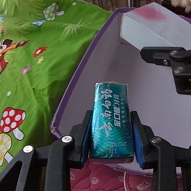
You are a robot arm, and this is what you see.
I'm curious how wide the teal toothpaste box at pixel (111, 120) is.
roughly 1.2 in
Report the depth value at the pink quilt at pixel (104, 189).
5.7 in from the camera.
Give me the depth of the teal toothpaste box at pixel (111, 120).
3.8 in.
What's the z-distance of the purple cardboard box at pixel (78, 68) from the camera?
Approximately 7.6 in.
